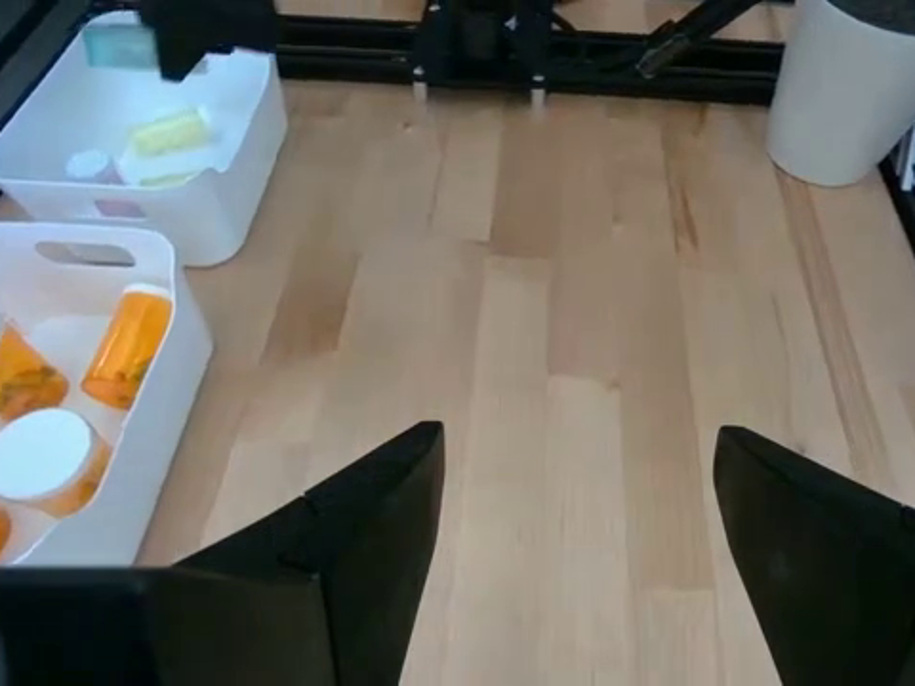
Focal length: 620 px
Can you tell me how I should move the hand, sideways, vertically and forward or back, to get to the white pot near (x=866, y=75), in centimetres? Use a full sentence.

In the end effector's own frame, reaching the white pot takes a move of 22.6 cm right, 9.0 cm up and 37.0 cm forward.

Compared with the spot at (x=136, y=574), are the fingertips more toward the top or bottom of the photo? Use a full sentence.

The fingertips are nearer the top of the photo than the spot at (x=136, y=574).

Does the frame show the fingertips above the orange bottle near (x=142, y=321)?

No.

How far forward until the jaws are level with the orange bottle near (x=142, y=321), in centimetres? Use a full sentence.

Along where the gripper points, the separation between its tips and the orange bottle near (x=142, y=321) is 24.9 cm.

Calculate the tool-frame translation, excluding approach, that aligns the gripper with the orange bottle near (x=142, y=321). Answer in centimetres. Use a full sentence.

The in-plane displacement from the gripper axis to the orange bottle near (x=142, y=321) amounts to 23.8 cm left and 5.2 cm down.

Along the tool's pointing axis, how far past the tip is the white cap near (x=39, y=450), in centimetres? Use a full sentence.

Along the gripper's pointing direction, the white cap near (x=39, y=450) lies ahead of the fingertips by 15.9 cm.

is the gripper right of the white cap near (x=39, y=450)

yes

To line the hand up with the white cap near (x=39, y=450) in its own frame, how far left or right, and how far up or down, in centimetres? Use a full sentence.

To line the gripper up with the white cap near (x=39, y=450) in its own frame, it should move 24.2 cm left and 8.9 cm down.

